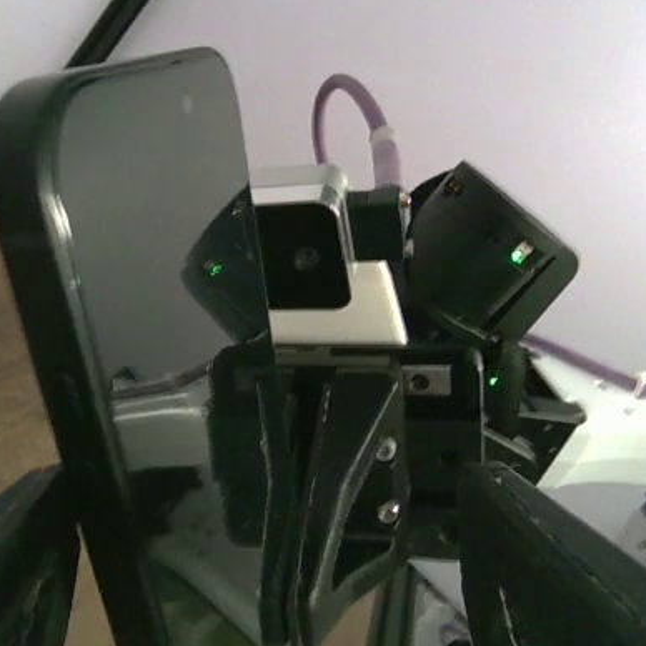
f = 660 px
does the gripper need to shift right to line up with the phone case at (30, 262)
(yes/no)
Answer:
No.
